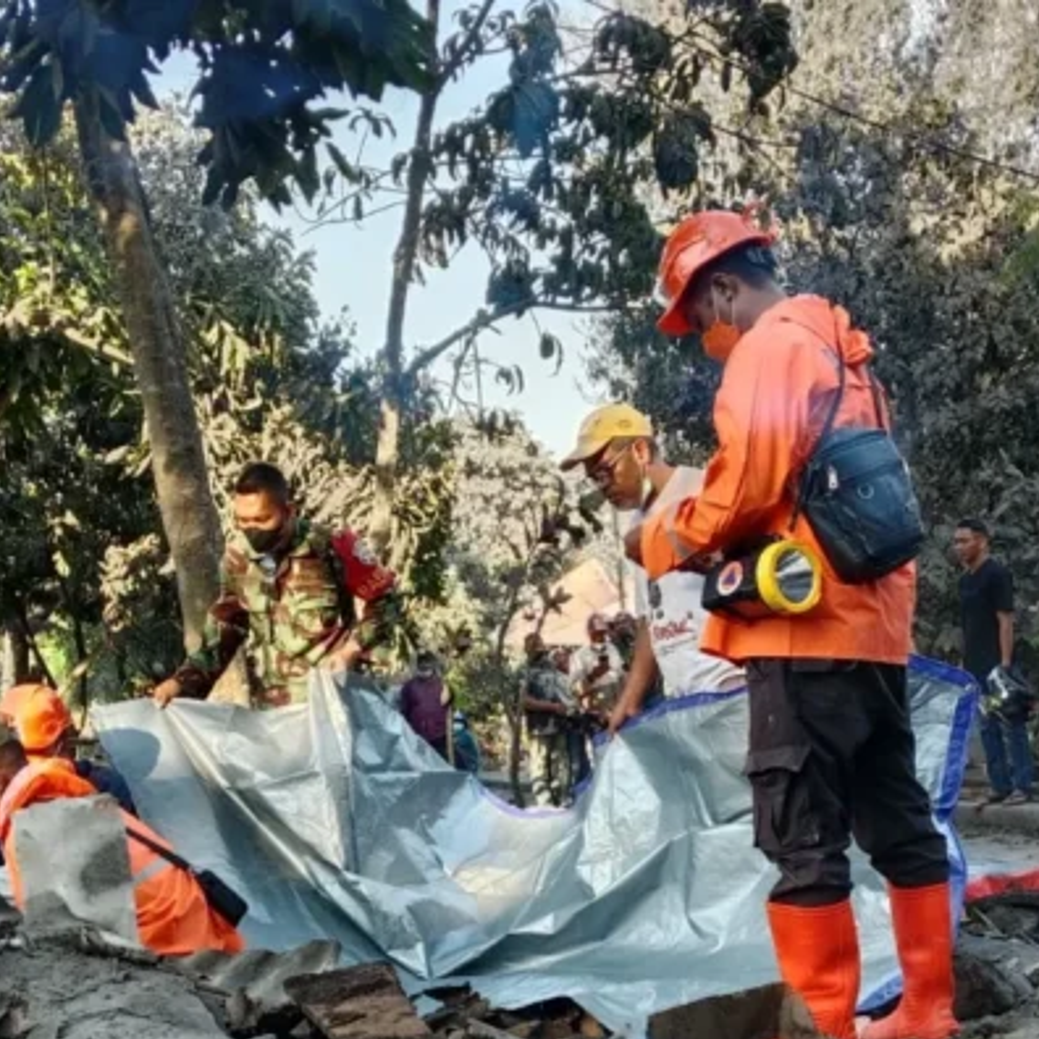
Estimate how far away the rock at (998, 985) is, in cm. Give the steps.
Opposite edges: (954, 995), (1033, 995)
Physical span ≈ 17.6 cm
Span in pixels = 1033 − 954 = 79 px
Focal length ≈ 1950 px
Distance from the camera = focal length × physical span ÷ span in pixels = 1950 × 17.6 ÷ 79 = 434.4 cm
